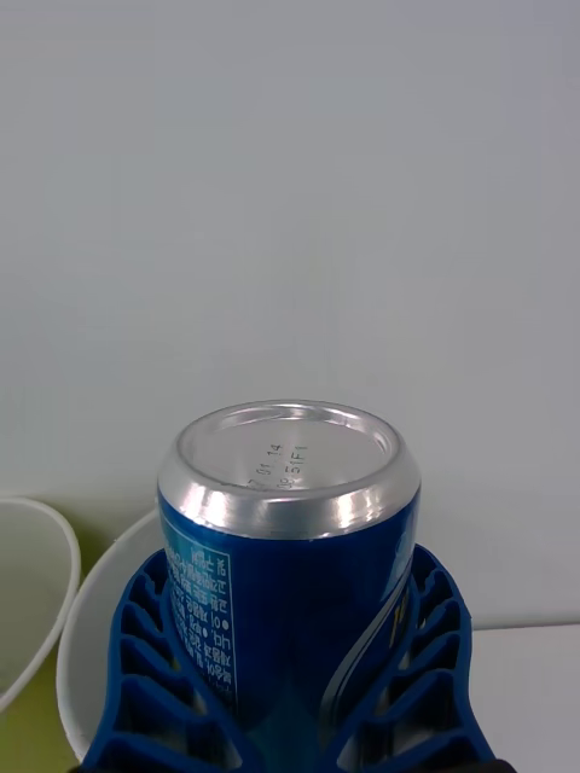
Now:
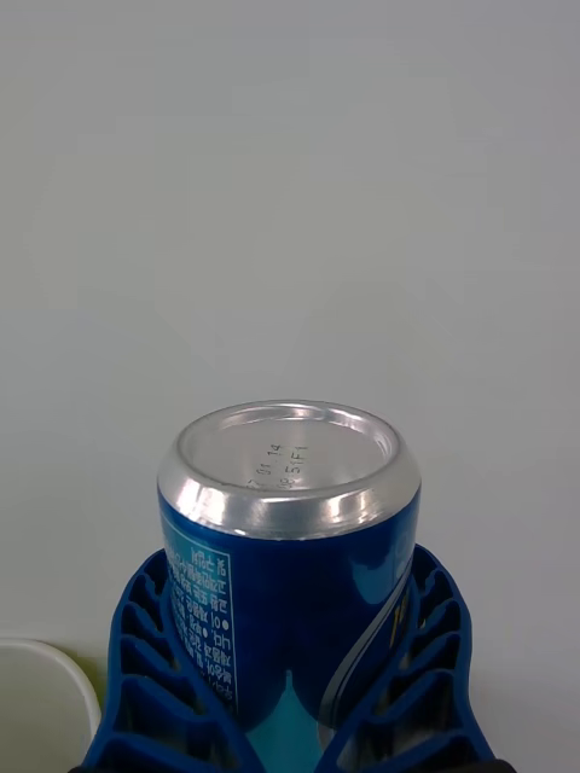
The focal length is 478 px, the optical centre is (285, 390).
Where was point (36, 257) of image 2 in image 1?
out of view
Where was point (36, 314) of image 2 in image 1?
out of view
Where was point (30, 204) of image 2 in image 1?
out of view
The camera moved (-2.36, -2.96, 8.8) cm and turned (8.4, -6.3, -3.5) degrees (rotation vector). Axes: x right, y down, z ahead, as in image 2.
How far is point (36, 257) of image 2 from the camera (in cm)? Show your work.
Match in image 1: out of view, so can't triangulate
Depth by eye ~ 25.2 cm
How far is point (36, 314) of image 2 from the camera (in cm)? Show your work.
Match in image 1: out of view, so can't triangulate
Depth by eye ~ 25.7 cm
